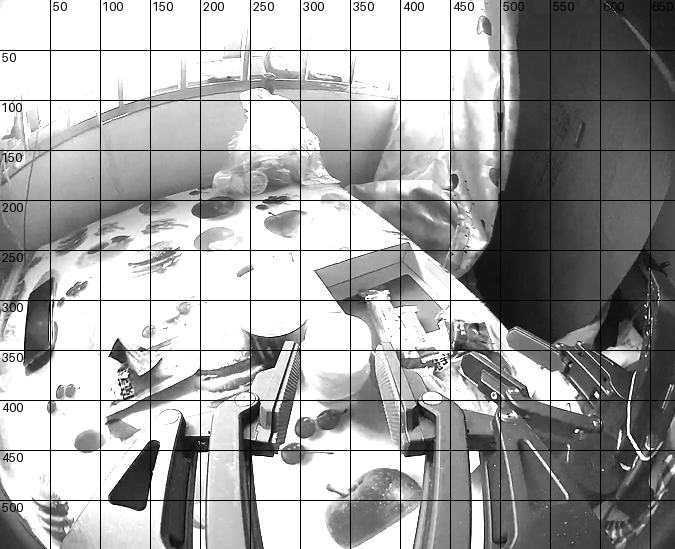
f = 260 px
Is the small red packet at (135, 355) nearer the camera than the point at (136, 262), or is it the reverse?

small red packet at (135, 355)

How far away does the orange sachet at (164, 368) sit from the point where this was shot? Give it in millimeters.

198

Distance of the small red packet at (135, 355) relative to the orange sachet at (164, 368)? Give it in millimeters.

32

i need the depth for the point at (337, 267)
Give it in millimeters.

288

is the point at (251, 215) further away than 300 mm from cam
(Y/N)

Y.

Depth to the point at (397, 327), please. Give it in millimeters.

223

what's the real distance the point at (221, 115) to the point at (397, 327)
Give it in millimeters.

543

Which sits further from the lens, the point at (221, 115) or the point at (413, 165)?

point at (413, 165)

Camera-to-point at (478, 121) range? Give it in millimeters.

493

